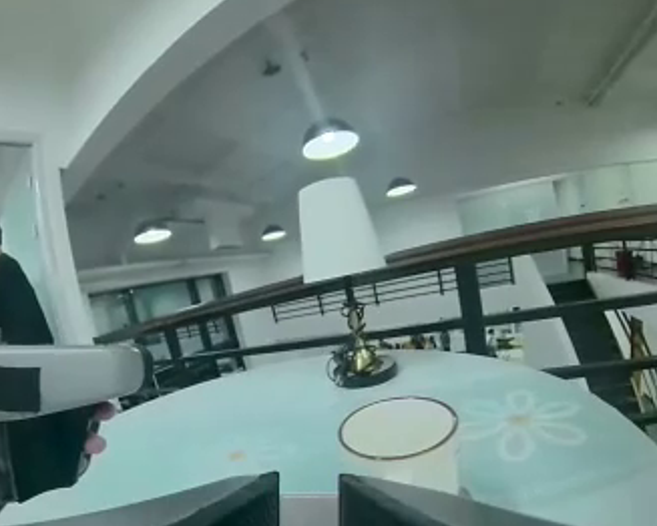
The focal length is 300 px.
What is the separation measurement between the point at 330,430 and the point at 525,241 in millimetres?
667

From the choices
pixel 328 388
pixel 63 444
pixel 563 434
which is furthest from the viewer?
pixel 328 388

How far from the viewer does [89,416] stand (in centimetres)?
12.2

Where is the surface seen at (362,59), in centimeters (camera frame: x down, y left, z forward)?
(-214.9, -36.5, 303.3)

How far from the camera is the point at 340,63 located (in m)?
3.023

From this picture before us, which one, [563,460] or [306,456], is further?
[306,456]

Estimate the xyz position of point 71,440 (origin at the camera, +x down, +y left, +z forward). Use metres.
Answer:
(0.090, 0.141, 0.114)

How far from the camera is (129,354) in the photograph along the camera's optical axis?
0.121 metres

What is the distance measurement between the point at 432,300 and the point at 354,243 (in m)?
5.436

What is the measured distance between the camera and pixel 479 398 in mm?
372

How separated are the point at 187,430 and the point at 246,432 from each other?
0.138 meters

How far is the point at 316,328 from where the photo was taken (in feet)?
20.196

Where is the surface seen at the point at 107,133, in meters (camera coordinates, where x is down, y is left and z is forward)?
(-0.814, 1.251, 1.523)

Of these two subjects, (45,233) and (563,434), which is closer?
(563,434)

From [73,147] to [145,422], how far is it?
1960 millimetres

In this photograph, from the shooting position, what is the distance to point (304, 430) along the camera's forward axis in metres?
0.388

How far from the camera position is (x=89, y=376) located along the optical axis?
0.103 m

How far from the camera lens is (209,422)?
0.477 m

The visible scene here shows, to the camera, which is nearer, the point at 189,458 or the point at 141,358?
the point at 141,358

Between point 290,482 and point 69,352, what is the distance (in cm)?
27.3

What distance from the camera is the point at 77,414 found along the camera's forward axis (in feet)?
0.388

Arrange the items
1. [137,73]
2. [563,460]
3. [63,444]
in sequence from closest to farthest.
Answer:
[63,444] → [563,460] → [137,73]

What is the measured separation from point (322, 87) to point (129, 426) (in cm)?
370.8
